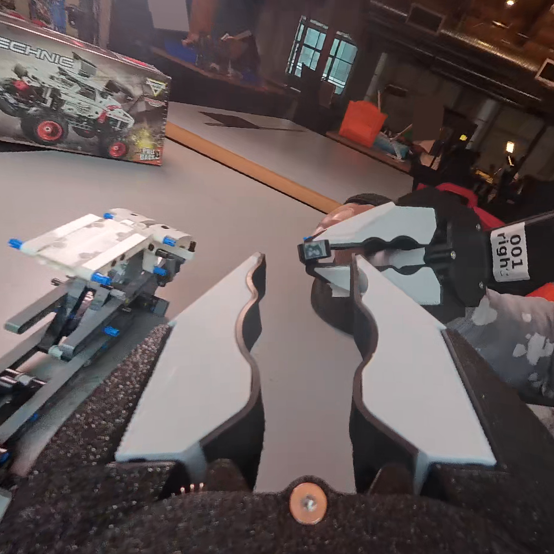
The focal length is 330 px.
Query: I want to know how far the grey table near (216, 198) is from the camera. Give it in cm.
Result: 58.8 cm.
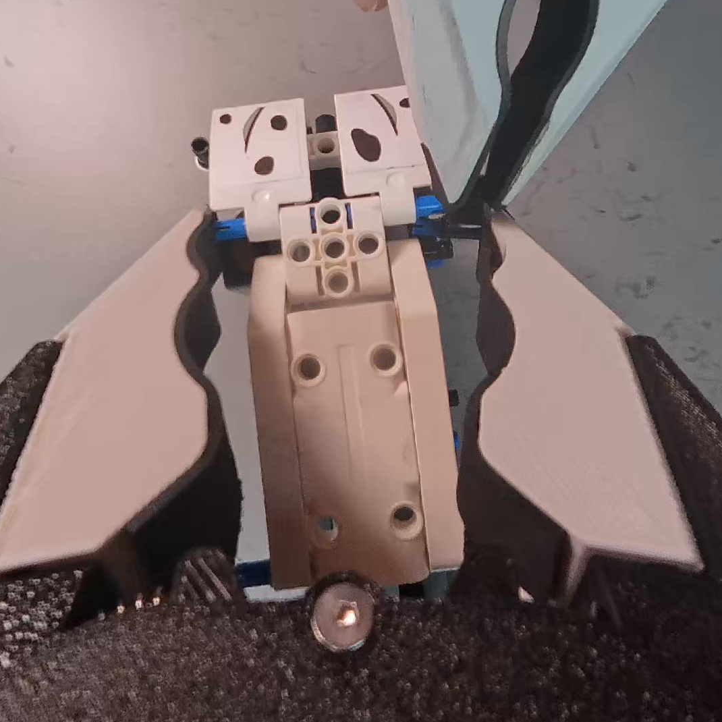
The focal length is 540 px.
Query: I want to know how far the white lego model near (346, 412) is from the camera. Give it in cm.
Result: 11.5 cm.
